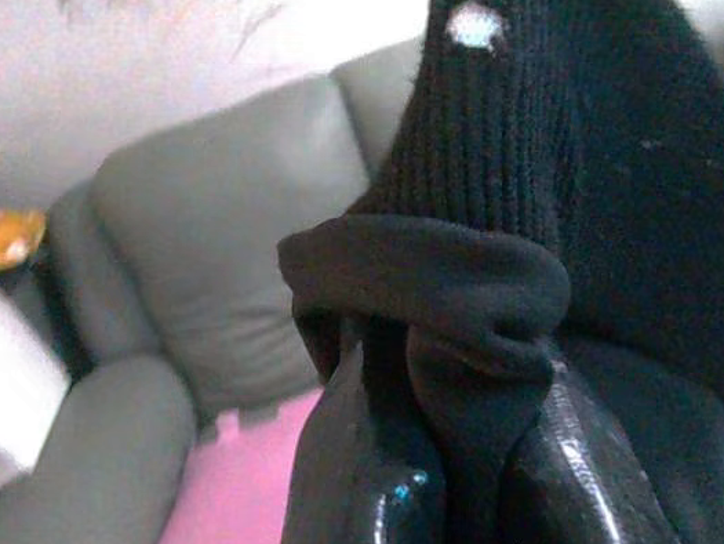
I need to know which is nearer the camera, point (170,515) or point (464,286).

point (464,286)

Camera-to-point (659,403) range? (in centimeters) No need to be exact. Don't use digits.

nine centimetres

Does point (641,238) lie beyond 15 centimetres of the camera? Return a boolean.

false

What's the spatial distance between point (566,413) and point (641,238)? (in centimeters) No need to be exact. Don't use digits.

five centimetres

